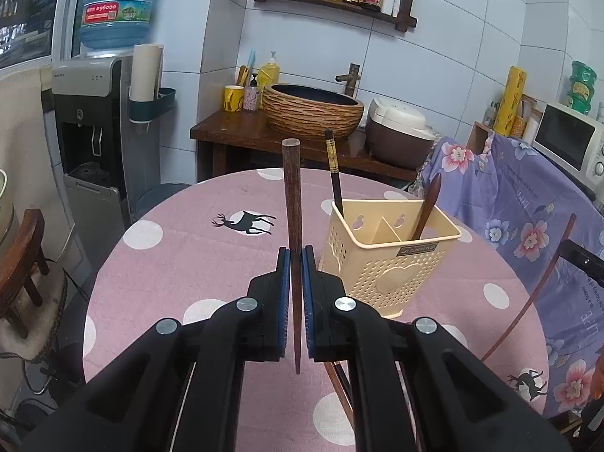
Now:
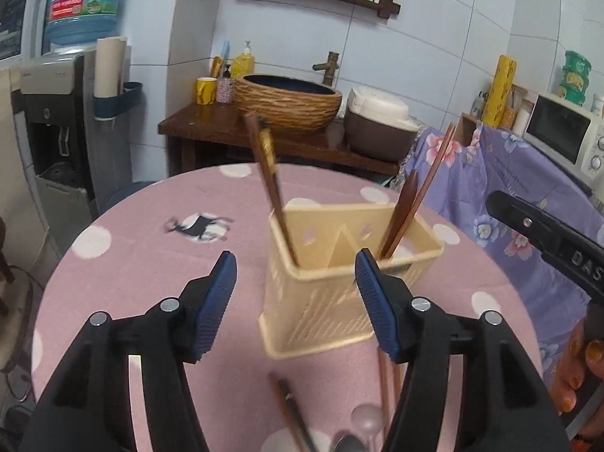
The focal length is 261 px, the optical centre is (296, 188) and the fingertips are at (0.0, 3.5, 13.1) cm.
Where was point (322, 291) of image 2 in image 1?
[374, 262]
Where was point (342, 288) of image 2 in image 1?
[388, 260]
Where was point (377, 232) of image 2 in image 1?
[408, 222]
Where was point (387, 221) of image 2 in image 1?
[416, 212]
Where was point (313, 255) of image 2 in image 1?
[362, 236]
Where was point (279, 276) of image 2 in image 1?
[338, 252]
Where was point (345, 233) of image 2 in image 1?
[385, 220]
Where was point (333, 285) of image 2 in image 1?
[382, 257]
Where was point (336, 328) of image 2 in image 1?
[377, 301]
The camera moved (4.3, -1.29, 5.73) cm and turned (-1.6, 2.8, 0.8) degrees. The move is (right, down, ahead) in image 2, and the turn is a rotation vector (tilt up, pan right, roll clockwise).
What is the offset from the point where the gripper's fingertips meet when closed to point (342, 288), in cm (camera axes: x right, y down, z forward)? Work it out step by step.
Same point in image 1: (388, 260)
Lens distortion: small
With the camera's turn undone = (388, 260) rotated by (1.6, -2.8, -0.8) degrees = (374, 250)
Disparity in y = 250 − 288 = -38 px
Pixels from centre = 250 − 188 = 62 px
Depth = (focal length × move down − pixels from centre × move ahead) / disparity = (261 × (-1.29) − 62 × 5.73) / (-38) = (-336.69 − 355.26) / (-38) = -691.95 / (-38) = 18.2 cm
Right of the camera ≈ 3.4 cm
Down from the camera ≈ 7.5 cm
From the fingertips = (right, down, depth) − fingertips = (3.4, 7.5, 18.2) − (0.0, 3.5, 13.1) = (3.4, 4.0, 5.1) cm
If I closed now, would that point be between the fingertips? no
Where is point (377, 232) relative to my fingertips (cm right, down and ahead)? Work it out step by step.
Same point in image 1: (408, 222)
Lens distortion: small
With the camera's turn undone = (408, 222) rotated by (1.6, -2.8, -0.8) degrees = (393, 213)
Disparity in y = 213 − 232 = -19 px
Pixels from centre = 213 − 188 = 25 px
Depth = (focal length × move down − pixels from centre × move ahead) / disparity = (261 × (-1.29) − 25 × 5.73) / (-19) = (-336.69 − 143.25) / (-19) = -479.94 / (-19) = 25.3 cm
Right of the camera ≈ 8.3 cm
Down from the camera ≈ 4.5 cm
From the fingertips = (right, down, depth) − fingertips = (8.3, 4.5, 25.3) − (0.0, 3.5, 13.1) = (8.3, 1.0, 12.2) cm
If I closed now, would that point be between the fingertips? no
